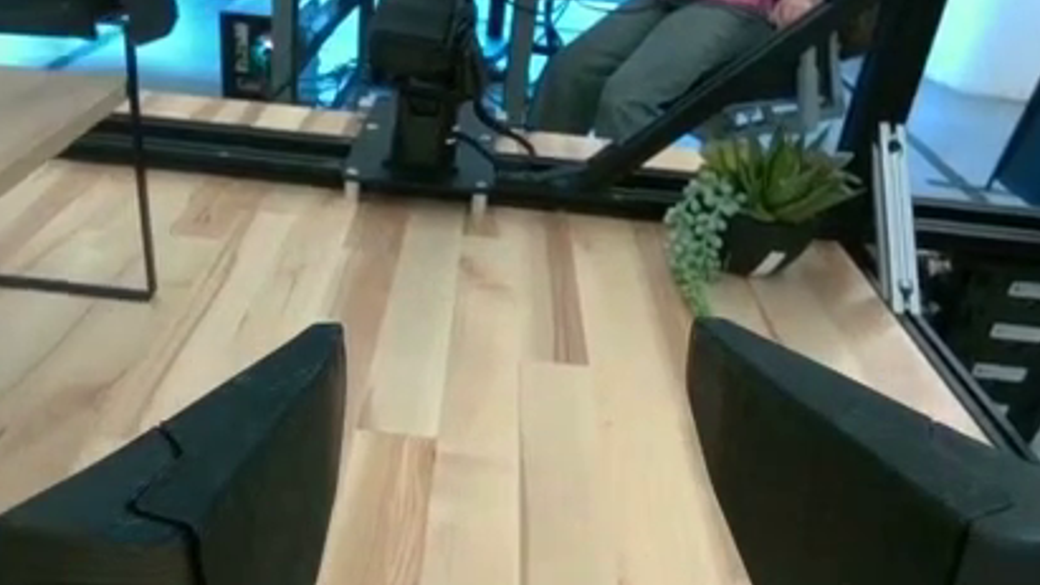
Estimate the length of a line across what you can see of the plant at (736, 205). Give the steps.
Physical size ≈ 14.0 cm
Edges: (668, 260), (821, 139)
Size in pixels = sqrt((821 - 668)^2 + (260 - 139)^2) = 195 px
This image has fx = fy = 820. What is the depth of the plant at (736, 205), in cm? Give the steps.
Distance from the camera = focal length * physical size / size in pixels = 820 * 14.0 / 195 = 58.9 cm
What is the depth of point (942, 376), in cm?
53.6
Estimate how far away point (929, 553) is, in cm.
6.1
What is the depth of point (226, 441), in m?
0.071
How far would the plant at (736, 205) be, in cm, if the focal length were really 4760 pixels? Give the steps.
Distance from the camera = focal length * physical size / size in pixels = 4760 * 14.0 / 195 = 341.7 cm
